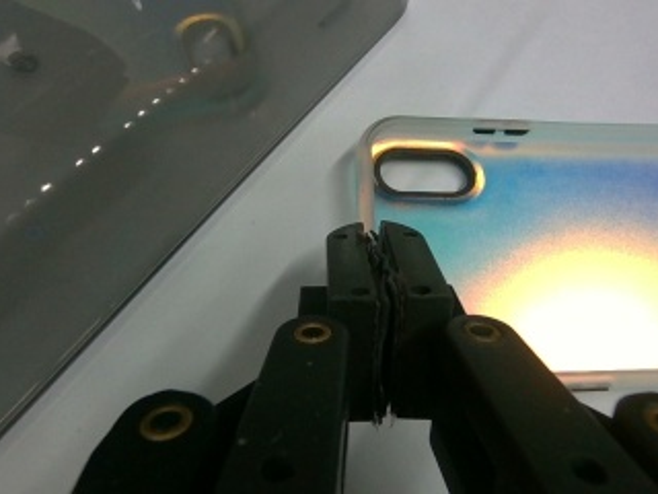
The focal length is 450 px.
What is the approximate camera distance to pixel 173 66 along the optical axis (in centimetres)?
14.6

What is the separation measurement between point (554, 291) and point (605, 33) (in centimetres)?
12.3

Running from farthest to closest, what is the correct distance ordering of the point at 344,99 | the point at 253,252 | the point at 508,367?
the point at 344,99 > the point at 253,252 > the point at 508,367

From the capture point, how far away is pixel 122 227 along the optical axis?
11.9cm

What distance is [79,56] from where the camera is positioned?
0.479 feet

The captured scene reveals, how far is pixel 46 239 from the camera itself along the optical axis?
0.382ft

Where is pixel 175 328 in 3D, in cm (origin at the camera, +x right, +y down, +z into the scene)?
(-3.7, 2.0, 10.9)

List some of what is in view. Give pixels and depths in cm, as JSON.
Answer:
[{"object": "box", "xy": [79, 163], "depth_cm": 12.8}, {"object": "phone case", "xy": [603, 248], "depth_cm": 10.9}]

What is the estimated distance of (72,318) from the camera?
10.8 cm

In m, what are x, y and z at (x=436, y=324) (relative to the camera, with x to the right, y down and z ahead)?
(0.018, 0.013, 0.075)

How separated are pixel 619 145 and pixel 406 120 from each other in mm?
61

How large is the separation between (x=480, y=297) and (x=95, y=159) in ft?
0.366

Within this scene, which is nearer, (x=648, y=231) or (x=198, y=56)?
(x=648, y=231)

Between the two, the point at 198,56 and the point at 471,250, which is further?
the point at 198,56

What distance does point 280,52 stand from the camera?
0.498ft

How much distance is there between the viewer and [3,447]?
0.311ft

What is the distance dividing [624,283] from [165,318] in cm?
11.0

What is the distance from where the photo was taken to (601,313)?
100mm
